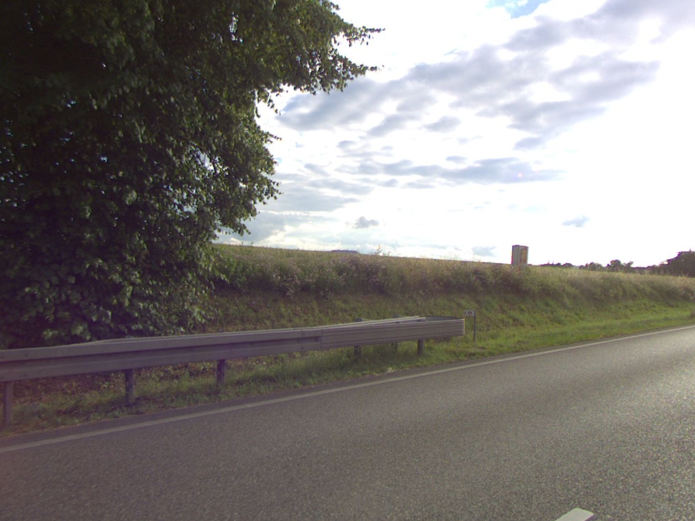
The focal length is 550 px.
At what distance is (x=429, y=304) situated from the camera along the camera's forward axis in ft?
53.9

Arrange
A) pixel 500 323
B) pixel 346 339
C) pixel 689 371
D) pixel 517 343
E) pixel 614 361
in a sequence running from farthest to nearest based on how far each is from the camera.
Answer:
1. pixel 500 323
2. pixel 517 343
3. pixel 614 361
4. pixel 689 371
5. pixel 346 339

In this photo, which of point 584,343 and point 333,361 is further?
point 584,343

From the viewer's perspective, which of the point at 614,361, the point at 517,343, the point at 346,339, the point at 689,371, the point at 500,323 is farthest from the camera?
the point at 500,323

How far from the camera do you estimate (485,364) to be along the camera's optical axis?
9408 mm

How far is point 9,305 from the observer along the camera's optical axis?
741 cm

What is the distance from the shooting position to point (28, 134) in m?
6.98

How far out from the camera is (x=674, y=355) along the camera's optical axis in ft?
36.4

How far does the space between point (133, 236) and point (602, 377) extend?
7.27 meters

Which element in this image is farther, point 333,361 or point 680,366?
point 680,366

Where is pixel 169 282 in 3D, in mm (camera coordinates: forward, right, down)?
(9501, -3179, 379)

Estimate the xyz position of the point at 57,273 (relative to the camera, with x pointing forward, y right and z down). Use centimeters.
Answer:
(752, -419, 18)

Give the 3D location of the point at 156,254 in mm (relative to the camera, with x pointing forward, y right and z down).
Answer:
(9458, -3409, -96)

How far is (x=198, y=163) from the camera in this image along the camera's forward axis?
32.9ft

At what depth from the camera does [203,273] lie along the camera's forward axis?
1006 cm

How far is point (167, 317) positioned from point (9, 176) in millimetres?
3506

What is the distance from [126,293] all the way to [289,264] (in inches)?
227

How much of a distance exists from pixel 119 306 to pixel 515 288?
1587cm

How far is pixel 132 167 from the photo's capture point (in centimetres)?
823

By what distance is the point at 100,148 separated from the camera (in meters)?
7.78

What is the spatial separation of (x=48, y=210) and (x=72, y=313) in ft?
5.05

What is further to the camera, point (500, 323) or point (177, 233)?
point (500, 323)

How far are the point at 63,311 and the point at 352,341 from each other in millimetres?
4377
